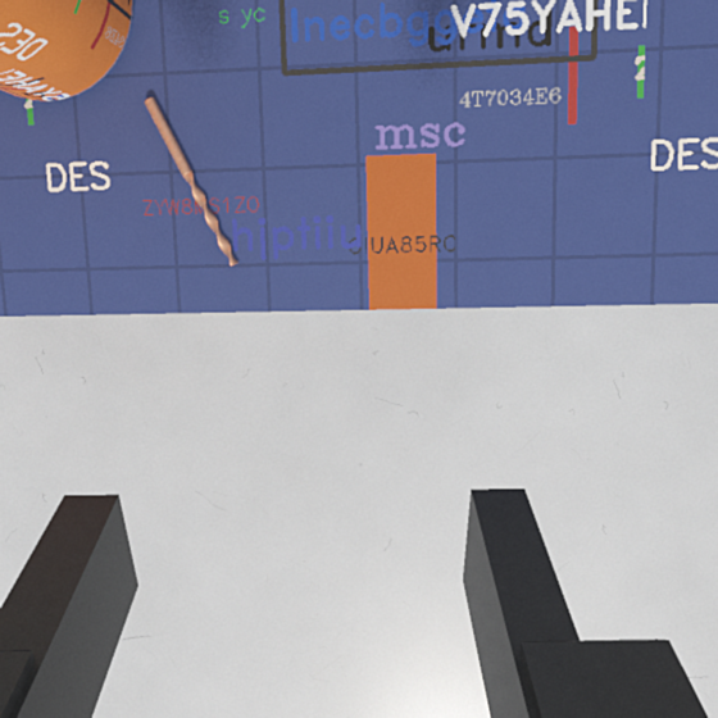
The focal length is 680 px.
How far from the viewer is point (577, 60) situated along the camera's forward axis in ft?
0.752

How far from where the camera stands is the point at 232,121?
0.242m

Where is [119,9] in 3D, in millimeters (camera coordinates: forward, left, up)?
(226, 79, 116)

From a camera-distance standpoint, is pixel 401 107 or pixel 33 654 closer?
pixel 33 654

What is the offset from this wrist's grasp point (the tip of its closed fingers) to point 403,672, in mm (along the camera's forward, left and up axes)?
(140, -29, -90)

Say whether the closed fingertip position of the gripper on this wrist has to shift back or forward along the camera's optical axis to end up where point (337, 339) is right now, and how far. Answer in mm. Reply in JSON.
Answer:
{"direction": "forward", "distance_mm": 124}

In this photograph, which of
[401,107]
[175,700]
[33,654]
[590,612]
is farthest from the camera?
[175,700]

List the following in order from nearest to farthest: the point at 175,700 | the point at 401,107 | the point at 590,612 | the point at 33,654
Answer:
the point at 33,654, the point at 401,107, the point at 590,612, the point at 175,700

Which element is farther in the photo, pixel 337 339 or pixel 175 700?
pixel 175 700

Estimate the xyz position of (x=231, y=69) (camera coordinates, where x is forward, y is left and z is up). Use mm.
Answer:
(239, 45, 102)

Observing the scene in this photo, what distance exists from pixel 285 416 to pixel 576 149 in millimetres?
140

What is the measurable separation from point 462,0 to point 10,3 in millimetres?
139

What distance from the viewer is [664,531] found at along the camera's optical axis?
0.821ft

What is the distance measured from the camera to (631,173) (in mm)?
233

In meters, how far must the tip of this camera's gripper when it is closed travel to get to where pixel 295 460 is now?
0.132

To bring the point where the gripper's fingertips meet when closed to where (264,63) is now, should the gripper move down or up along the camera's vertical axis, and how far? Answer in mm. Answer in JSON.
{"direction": "up", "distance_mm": 136}

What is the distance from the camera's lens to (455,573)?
25.9 cm

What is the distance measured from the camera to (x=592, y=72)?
0.229 m

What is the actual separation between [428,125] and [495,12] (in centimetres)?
4.2

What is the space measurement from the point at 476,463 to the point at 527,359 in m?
0.043

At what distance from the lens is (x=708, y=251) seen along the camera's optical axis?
0.235 meters

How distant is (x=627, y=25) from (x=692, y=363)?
0.385ft

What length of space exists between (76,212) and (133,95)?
1.86 inches

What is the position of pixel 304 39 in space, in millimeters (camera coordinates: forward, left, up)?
(236, 19, 111)

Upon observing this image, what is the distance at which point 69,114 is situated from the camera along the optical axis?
246 mm

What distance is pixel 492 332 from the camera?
0.804ft
